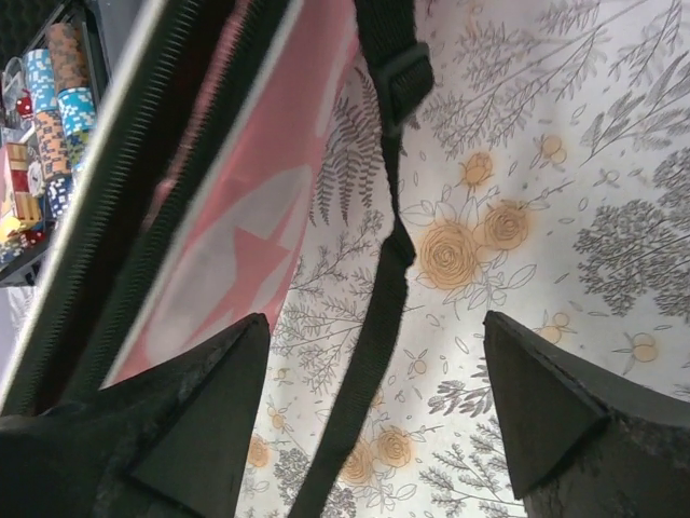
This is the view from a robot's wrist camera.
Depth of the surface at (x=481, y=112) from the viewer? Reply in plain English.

The camera sees the surface at (x=481, y=112) at a depth of 27.7 centimeters.

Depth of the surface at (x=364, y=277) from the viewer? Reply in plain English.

The camera sees the surface at (x=364, y=277) at a depth of 33.4 centimeters.

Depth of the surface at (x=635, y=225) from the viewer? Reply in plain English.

The camera sees the surface at (x=635, y=225) at a depth of 22.8 centimeters.

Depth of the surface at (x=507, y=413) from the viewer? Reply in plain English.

The camera sees the surface at (x=507, y=413) at a depth of 12.0 centimeters.

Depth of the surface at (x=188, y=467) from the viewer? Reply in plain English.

The camera sees the surface at (x=188, y=467) at a depth of 9.0 centimeters.

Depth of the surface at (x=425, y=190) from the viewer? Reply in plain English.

The camera sees the surface at (x=425, y=190) at a depth of 30.2 centimeters.

